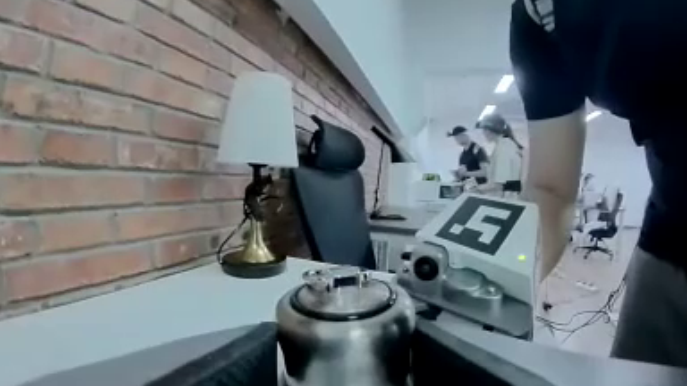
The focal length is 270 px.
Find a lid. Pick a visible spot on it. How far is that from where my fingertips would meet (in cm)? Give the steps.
Where the fingertips would meet: at (365, 315), depth ≈ 11.0 cm
Lid: at (337, 295), depth ≈ 10.3 cm
Forward = object depth − fingertip depth = 10.3 − 11.0 = -0.7 cm
Right of the fingertips ≈ -1.2 cm
Down from the fingertips ≈ -1.2 cm
Total distance = √(forward² + right² + down²) = √((-0.7)² + (-1.2)² + (-1.2)²) = 1.8 cm
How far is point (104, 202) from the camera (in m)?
0.329
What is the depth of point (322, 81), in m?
1.071
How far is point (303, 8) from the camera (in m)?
0.679
